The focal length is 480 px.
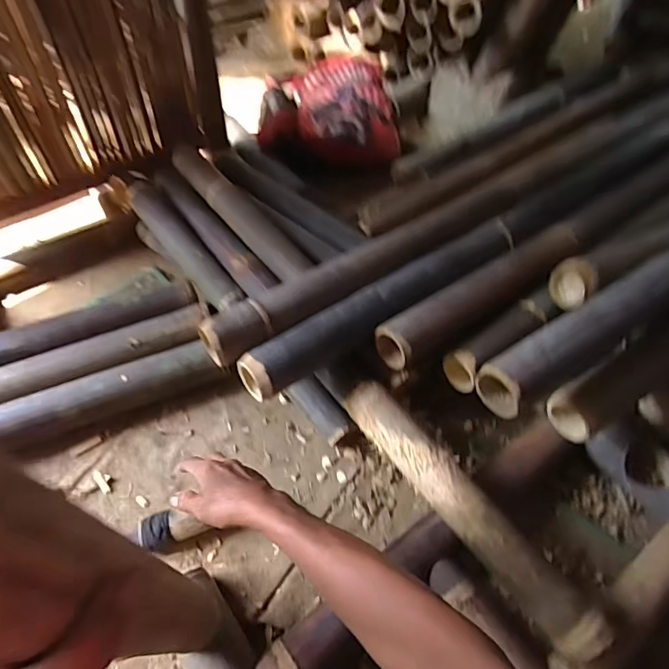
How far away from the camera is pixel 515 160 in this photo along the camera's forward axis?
1056mm

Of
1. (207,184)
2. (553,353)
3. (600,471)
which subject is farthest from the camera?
(207,184)

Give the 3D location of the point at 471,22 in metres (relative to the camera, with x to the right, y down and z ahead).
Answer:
(0.303, -0.692, 1.114)

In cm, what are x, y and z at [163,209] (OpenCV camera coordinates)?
(-34.1, -24.9, 95.4)

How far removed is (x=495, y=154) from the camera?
109.0 centimetres

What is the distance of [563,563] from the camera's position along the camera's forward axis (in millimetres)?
682

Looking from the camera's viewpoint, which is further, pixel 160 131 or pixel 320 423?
pixel 160 131

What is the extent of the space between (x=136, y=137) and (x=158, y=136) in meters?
0.044

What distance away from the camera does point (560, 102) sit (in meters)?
1.184

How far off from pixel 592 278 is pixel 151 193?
2.680ft

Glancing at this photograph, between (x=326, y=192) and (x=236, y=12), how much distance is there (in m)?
1.316

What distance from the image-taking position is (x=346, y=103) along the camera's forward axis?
117.2cm

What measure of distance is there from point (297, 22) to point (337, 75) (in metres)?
0.332

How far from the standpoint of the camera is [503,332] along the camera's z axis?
0.752m

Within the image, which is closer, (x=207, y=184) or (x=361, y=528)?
(x=361, y=528)

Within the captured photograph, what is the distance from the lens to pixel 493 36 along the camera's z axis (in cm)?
115.8

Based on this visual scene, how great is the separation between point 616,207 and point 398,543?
0.699 metres

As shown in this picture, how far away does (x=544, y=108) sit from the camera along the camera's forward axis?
1188 millimetres

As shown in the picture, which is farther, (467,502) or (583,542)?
(583,542)

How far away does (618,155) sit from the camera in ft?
3.179

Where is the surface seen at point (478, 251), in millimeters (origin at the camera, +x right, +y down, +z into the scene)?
(233, -133, 797)

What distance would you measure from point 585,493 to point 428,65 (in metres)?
1.086

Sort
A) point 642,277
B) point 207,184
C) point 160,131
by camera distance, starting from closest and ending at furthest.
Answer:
point 642,277 < point 207,184 < point 160,131
